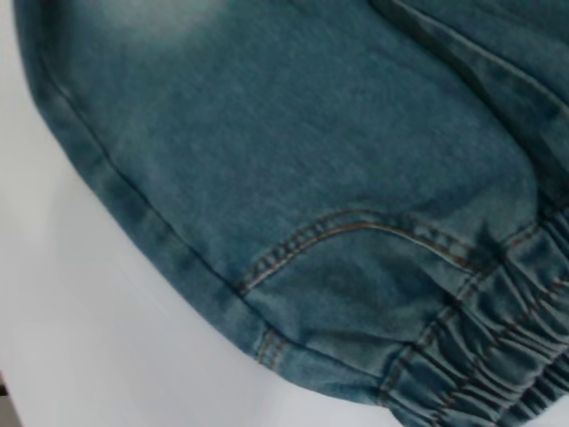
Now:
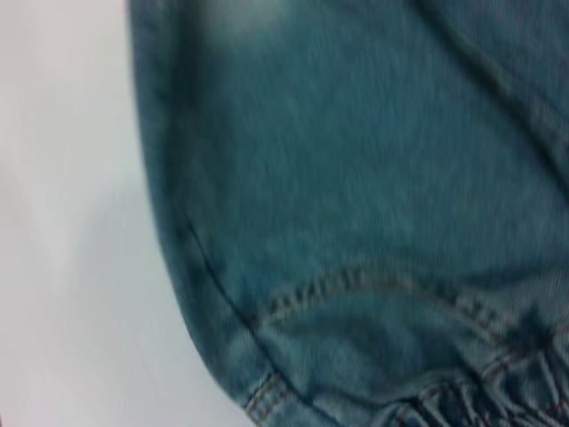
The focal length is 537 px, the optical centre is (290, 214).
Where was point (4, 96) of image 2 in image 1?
out of view
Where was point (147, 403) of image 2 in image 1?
[146, 359]
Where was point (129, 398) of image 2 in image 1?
[129, 358]
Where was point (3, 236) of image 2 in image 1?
out of view
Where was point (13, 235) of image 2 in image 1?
[4, 233]
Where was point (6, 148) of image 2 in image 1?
out of view
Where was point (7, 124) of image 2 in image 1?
out of view
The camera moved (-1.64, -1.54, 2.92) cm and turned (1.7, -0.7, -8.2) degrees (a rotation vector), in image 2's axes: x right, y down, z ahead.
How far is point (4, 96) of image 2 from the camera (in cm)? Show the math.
In image 1: out of view, so can't triangulate
Depth ≈ 33.8 cm
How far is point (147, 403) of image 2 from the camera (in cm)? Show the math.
In image 1: (146, 359)
Lens distortion: small
With the camera's turn undone = (146, 359) rotated by (-1.7, 0.7, 8.2) degrees = (131, 354)
Shift in y = 354 - 403 = -49 px
Pixels from centre = 354 - 214 = 140 px
Depth = (focal length × move down - pixels from centre × move ahead) / shift = (537 × (-1.54) - 140 × 2.92) / (-49) = (-826.98 - 408.8) / (-49) = -1235.78 / (-49) = 25.2 cm
